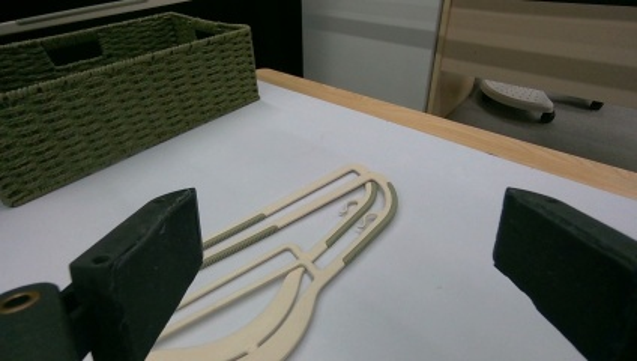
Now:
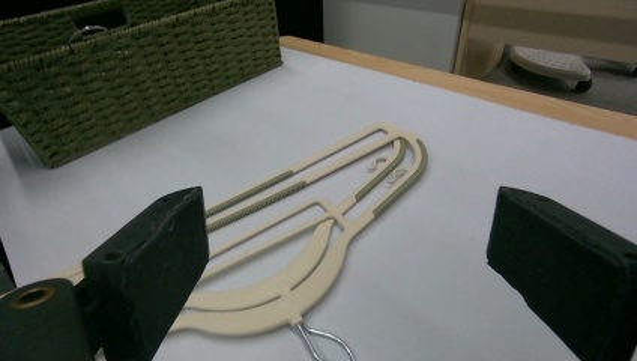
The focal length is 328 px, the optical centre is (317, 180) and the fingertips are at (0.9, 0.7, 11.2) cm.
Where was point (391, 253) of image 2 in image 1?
[360, 303]
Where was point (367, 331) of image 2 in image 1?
out of view
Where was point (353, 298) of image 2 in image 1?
[321, 354]
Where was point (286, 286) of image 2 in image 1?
[253, 342]
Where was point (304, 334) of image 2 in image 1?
out of view
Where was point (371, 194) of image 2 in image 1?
[342, 240]
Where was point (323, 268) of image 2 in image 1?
[292, 320]
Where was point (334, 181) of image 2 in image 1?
[305, 225]
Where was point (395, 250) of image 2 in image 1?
[365, 300]
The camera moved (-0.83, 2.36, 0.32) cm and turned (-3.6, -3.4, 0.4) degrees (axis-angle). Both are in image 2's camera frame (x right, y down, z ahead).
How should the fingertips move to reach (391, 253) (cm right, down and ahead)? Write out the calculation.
Match in image 1: (360, 303)
Lens distortion: small
Without the rotation = (360, 303) rotated by (3.6, 3.4, -0.4) degrees = (380, 281)
Parallax in y = 281 - 253 = 28 px
Pixels from centre = 281 - 180 = 101 px
Depth = (focal length × move down - pixels from centre × move ahead) / parallax = (328 × 2.36 - 101 × 0.32) / 28 = (774.08 - 32.32) / 28 = 741.76 / 28 = 26.5 cm
Right of the camera = (x - centre x) × depth / focal length = (391 - 317) × 26.5 / 328 = 6.0 cm
Down from the camera = (y - centre y) × depth / focal length = (253 - 180) × 26.5 / 328 = 5.9 cm
From the fingertips = (right, down, depth) - fingertips = (6.0, 5.9, 26.5) - (0.9, 0.7, 11.2) = (5.1, 5.2, 15.3) cm
If I closed now, would that point be between the fingertips? no
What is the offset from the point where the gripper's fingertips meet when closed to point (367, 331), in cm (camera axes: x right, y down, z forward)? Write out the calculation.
Match in image 1: out of view, so can't triangulate
Depth ≈ 21.2 cm
Right of the camera = (x - centre x) × depth / focal length = (367 - 317) × 21.2 / 328 = 3.2 cm
Down from the camera = (y - centre y) × depth / focal length = (331 - 180) × 21.2 / 328 = 9.8 cm
From the fingertips = (right, down, depth) - fingertips = (3.2, 9.8, 21.2) - (0.9, 0.7, 11.2) = (2.3, 9.1, 10.0) cm
If I closed now, would that point be between the fingertips? no
